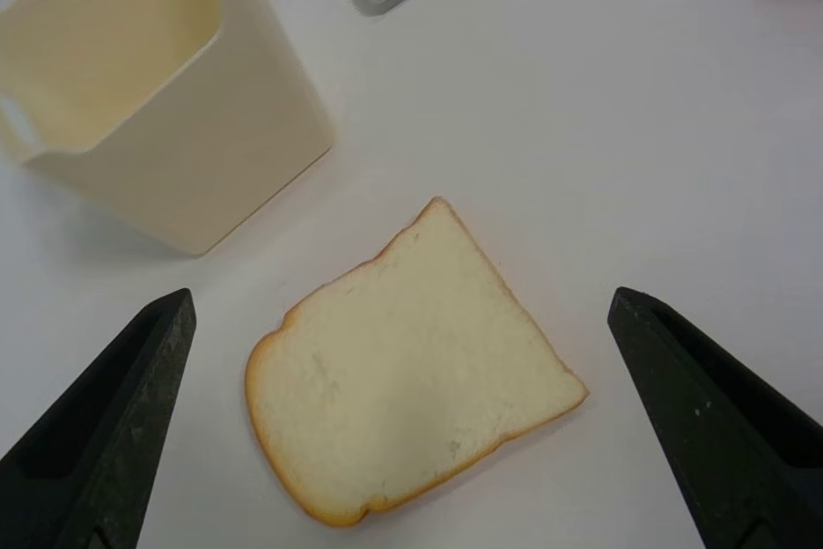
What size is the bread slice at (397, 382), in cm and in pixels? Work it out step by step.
True span: about 13.1 cm
Edges: (276, 474), (512, 297)
Span in pixels = sqrt((512 - 276)^2 + (474 - 297)^2) = 295 px
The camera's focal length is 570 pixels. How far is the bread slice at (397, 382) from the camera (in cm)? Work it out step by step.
Depth = focal length * true span / span in pixels = 570 * 13.1 / 295 = 25.3 cm
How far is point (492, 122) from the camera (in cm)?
28.7
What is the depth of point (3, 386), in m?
0.340
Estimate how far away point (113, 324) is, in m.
0.327
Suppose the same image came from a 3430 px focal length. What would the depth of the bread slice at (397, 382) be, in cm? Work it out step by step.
Depth = focal length * true span / span in pixels = 3430 * 13.1 / 295 = 152.3 cm
